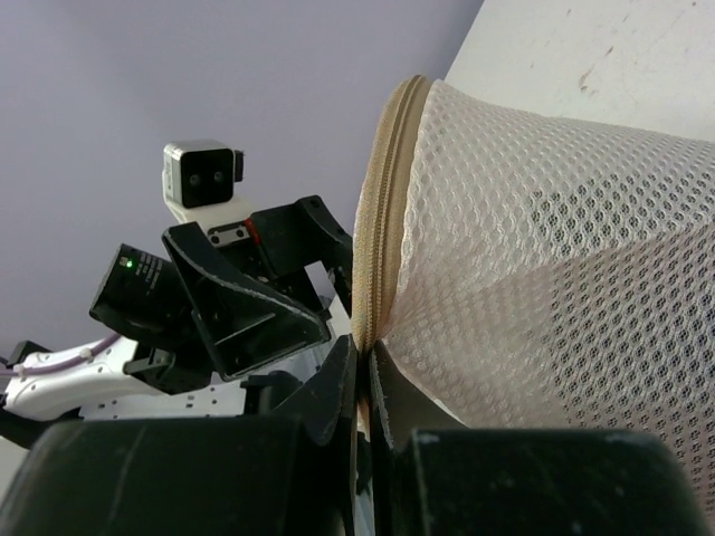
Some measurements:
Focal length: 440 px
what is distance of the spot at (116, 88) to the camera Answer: 61 cm
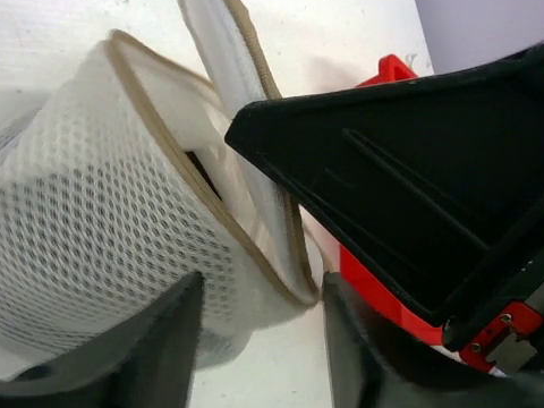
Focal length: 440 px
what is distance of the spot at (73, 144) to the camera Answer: 16 cm
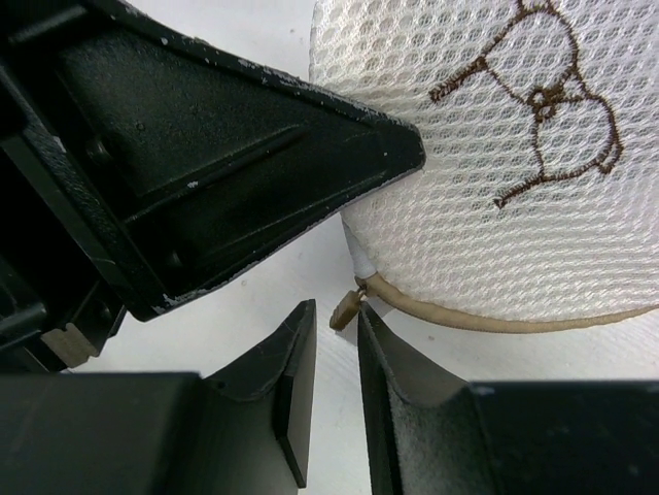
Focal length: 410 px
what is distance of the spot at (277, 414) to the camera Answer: 8 cm
